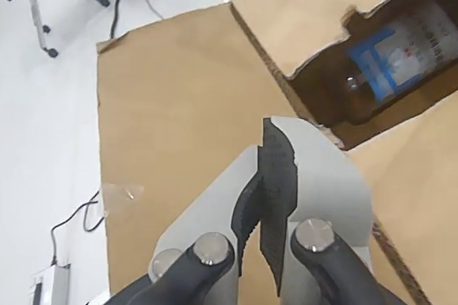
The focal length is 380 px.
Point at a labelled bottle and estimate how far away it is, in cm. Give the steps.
Position in the image: (438, 32)
Endpoints: (394, 16), (434, 73)
Span in the image = √((434 − 394)² + (73 − 16)²) = 70 px
Real span ≈ 6.3 cm
Depth = focal length × real span ÷ span in the image = 380 × 6.3 ÷ 70 = 34.2 cm
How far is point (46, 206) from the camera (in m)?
1.596
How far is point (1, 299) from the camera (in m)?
1.431
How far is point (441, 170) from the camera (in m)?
0.182
